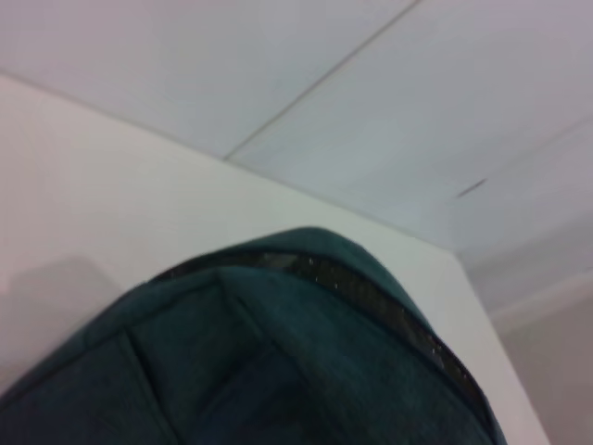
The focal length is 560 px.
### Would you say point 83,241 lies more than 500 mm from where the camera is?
nope

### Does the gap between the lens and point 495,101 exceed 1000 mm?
nope

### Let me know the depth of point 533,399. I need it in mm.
1547 mm

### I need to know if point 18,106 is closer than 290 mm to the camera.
nope

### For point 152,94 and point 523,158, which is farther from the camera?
point 523,158

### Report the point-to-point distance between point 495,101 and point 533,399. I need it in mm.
1190 mm

